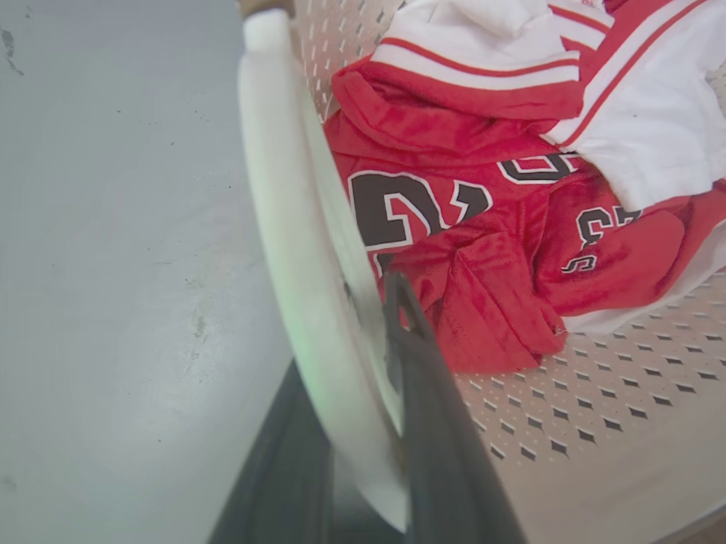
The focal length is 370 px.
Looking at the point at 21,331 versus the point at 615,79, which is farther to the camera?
the point at 21,331

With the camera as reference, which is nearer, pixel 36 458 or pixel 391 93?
pixel 391 93

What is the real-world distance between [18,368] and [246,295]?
0.23 m

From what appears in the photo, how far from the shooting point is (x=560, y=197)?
9.37 inches

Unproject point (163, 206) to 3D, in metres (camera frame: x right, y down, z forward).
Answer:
(-0.185, -0.061, 0.349)

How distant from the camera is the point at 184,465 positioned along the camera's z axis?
39.1 centimetres

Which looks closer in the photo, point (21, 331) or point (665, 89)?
point (665, 89)

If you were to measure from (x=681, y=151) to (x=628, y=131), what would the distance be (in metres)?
0.04

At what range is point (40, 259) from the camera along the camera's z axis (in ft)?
1.11

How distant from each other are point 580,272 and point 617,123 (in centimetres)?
9.8

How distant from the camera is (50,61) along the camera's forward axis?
310mm

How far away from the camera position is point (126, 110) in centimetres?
32.7

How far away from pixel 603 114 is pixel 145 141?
367 millimetres

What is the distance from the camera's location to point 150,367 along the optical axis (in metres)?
0.37

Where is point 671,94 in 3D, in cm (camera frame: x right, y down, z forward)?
(19.6, -11.3, 21.7)

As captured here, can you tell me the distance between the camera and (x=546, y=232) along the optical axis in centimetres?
24.3

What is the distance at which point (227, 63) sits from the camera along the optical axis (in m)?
0.33

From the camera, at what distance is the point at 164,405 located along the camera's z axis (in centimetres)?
37.8

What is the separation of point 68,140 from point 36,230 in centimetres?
8.7

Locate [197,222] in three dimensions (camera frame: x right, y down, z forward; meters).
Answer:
(-0.156, -0.047, 0.354)

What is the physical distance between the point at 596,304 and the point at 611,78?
14.6 cm
